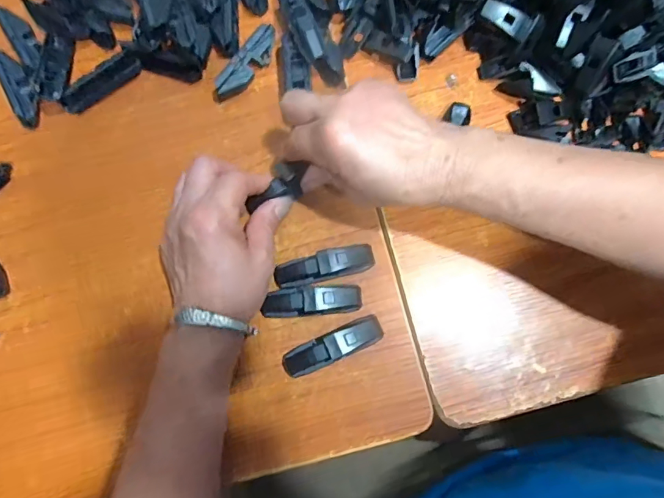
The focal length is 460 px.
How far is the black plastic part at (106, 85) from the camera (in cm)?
39.1
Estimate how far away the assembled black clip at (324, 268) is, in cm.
34.8
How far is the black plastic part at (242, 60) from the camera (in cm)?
38.3
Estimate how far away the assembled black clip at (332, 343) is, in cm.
33.7
